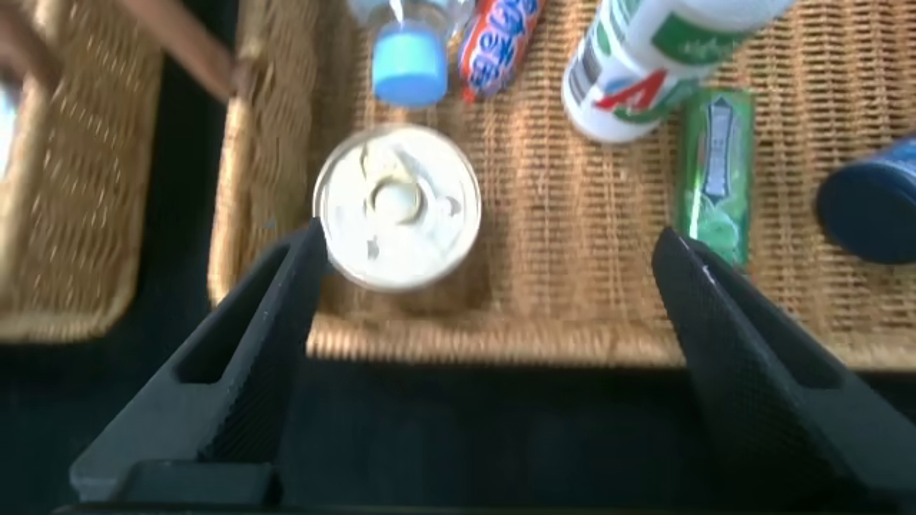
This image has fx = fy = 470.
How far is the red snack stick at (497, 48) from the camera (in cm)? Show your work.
Actual size ~ 2.9 cm
Endpoints: (463, 36), (522, 57)
Size in pixels = sqrt((522 - 463)**2 + (57 - 36)**2) = 63 px
Distance from the camera = focal length * actual size / size in pixels = 470 * 2.9 / 63 = 21.6 cm
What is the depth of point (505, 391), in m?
0.216
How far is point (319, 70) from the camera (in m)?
0.232
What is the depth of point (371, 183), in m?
0.178
